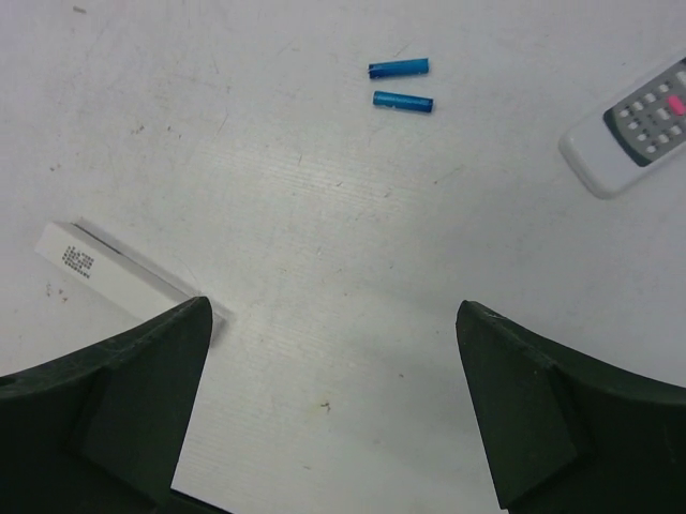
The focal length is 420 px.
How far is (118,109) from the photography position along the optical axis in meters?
0.337

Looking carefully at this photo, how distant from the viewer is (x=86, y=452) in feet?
0.251

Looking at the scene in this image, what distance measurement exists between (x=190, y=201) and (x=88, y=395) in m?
0.271

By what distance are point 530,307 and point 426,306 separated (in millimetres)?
73

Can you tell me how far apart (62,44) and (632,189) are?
45.3cm

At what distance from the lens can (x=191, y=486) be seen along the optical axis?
32.9 centimetres

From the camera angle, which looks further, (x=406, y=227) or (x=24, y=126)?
(x=24, y=126)

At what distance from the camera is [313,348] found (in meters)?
0.317

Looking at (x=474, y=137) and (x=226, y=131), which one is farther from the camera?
(x=226, y=131)

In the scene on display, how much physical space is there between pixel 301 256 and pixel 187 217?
0.097 meters

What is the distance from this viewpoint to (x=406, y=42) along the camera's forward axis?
0.308 m

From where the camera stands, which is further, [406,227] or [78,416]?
[406,227]

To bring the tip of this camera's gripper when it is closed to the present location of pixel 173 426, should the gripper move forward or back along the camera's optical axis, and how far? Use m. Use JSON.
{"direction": "back", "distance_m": 0.033}

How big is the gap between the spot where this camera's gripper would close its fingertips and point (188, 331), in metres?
0.049

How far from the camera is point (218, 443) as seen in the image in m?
0.326

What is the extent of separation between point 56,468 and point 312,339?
25.1cm

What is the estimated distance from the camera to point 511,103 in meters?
0.299

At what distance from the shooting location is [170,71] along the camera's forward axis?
13.04 inches

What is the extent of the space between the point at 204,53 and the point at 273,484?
1.112ft

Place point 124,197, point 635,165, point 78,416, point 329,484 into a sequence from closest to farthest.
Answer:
point 78,416
point 635,165
point 329,484
point 124,197

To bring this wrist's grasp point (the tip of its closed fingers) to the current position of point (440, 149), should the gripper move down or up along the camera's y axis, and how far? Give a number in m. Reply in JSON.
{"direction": "up", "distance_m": 0.096}

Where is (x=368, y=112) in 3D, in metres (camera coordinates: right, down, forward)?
(0.020, -0.106, 0.312)

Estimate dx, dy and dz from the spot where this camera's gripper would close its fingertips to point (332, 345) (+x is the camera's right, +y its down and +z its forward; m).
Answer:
(-0.003, 0.048, 0.165)

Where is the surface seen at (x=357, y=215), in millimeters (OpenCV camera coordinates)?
(12, -29, 313)

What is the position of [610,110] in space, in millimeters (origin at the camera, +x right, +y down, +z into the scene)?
(180, -96, 278)

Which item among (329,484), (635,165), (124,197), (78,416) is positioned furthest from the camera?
(124,197)

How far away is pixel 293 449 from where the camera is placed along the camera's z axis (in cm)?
31.9
